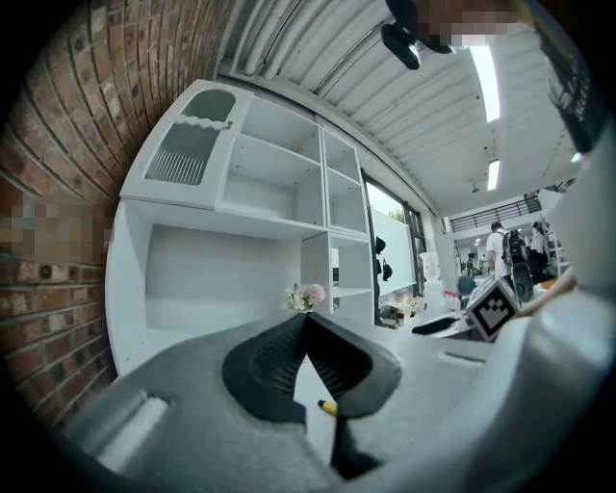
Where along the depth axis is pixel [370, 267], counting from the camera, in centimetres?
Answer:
It's 68.2 cm away.
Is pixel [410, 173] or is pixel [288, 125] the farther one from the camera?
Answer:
I'd go with pixel [410, 173].
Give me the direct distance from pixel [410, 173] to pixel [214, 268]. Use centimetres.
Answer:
It comes to 338.5 cm.
